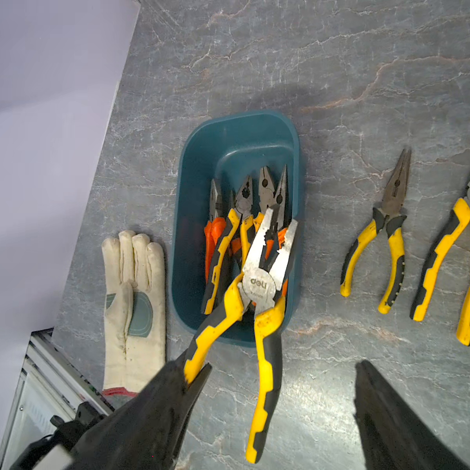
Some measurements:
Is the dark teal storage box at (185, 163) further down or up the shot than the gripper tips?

The dark teal storage box at (185, 163) is further up in the shot.

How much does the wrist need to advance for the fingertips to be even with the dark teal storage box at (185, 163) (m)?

Estimated 0.279 m.

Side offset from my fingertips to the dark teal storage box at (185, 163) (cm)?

Roughly 10.5 cm to the left.

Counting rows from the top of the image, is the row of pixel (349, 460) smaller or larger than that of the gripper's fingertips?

The row number is larger for pixel (349, 460).

